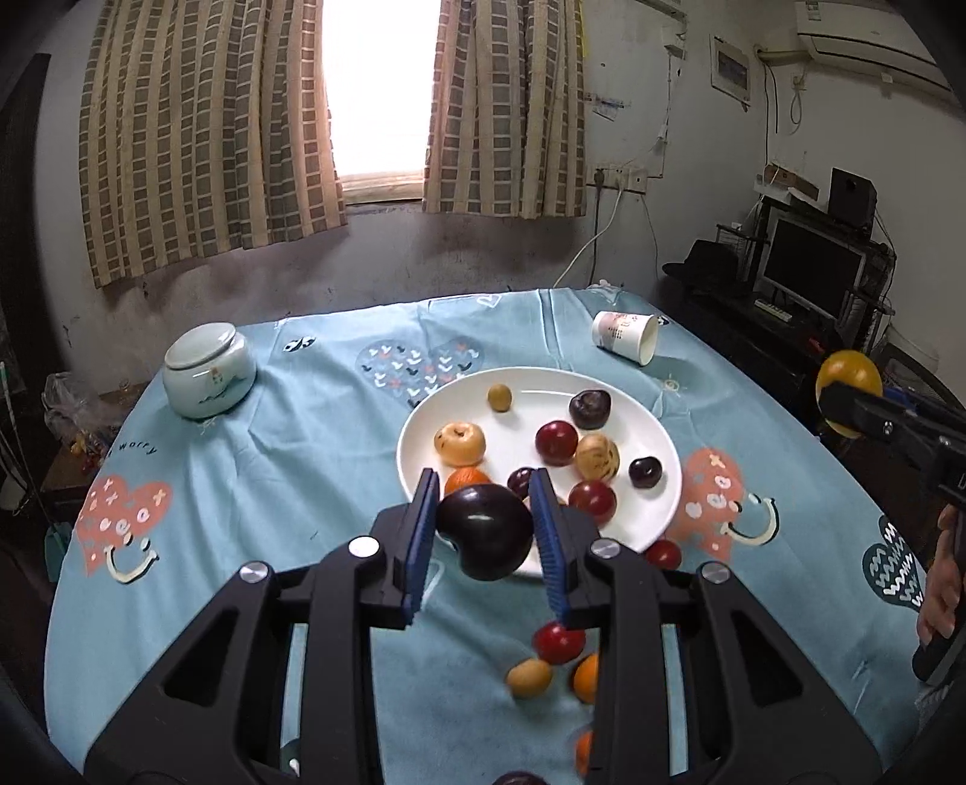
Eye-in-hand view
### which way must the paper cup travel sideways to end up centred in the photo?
left

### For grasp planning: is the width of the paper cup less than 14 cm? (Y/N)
Y.

